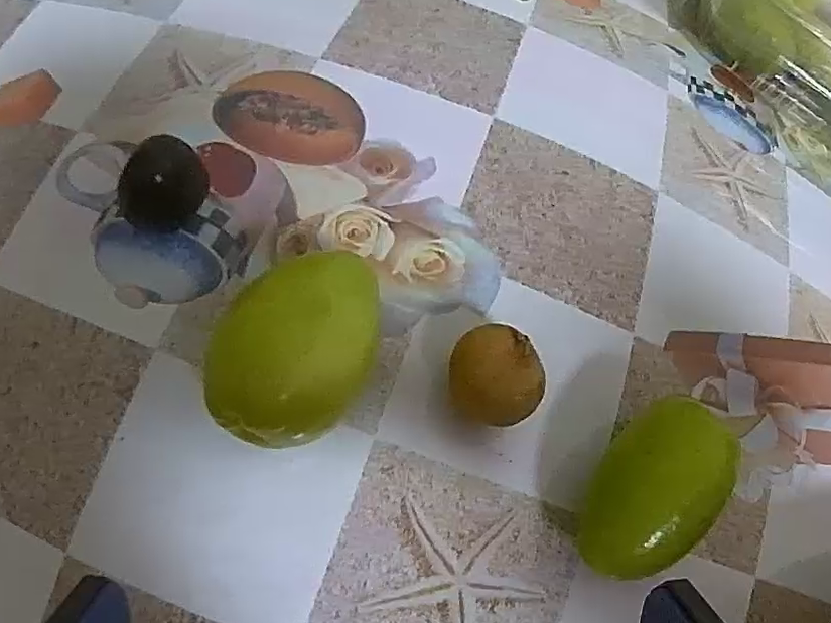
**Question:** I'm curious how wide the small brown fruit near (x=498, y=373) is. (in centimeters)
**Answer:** It's about 2.5 centimeters across.

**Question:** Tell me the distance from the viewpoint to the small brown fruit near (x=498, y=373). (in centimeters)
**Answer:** Depth: 15.2 centimeters.

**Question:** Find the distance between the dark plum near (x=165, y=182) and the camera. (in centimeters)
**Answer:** About 15.5 centimeters from the camera.

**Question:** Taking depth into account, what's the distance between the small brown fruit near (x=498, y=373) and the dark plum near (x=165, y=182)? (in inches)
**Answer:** Around 4.0 inches.

